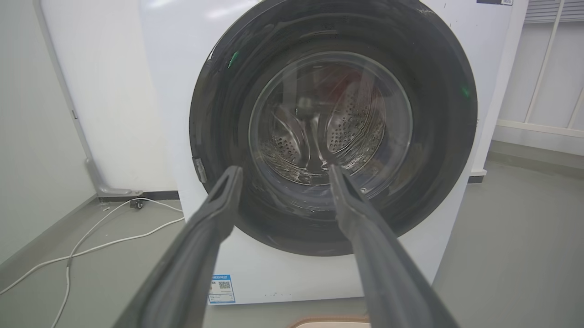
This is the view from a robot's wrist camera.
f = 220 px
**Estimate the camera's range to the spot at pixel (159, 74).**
363 millimetres

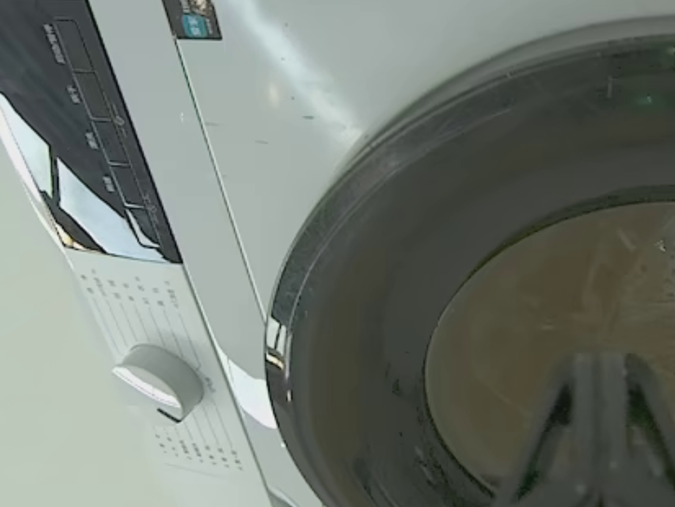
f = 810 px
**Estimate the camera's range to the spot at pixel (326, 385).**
502 millimetres

